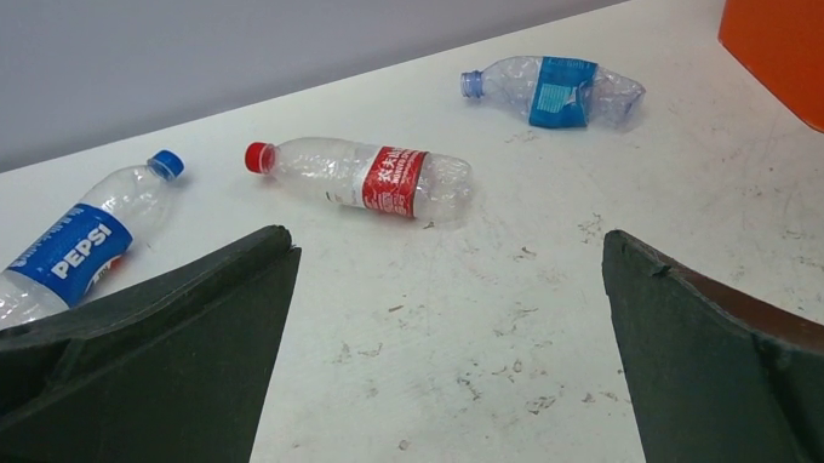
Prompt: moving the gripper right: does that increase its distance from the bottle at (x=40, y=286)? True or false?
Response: true

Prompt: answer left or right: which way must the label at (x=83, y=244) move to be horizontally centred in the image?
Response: right

